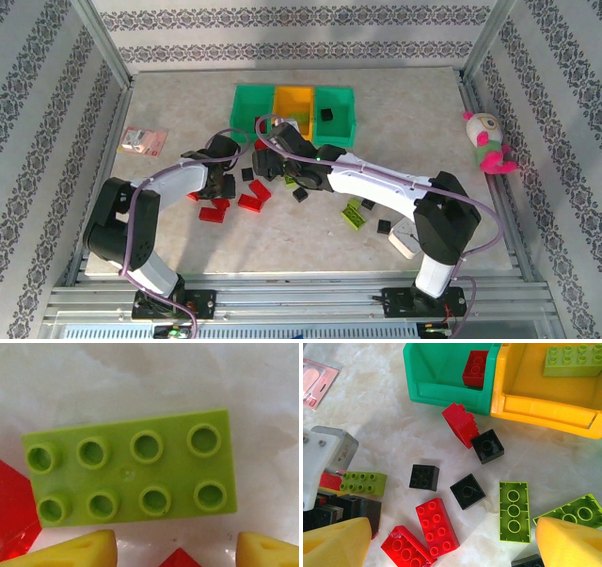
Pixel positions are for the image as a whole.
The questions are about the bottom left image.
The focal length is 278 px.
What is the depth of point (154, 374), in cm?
9.6
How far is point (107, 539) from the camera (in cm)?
8.3
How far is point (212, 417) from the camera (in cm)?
7.7
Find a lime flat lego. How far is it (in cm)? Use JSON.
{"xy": [129, 466], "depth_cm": 8.1}
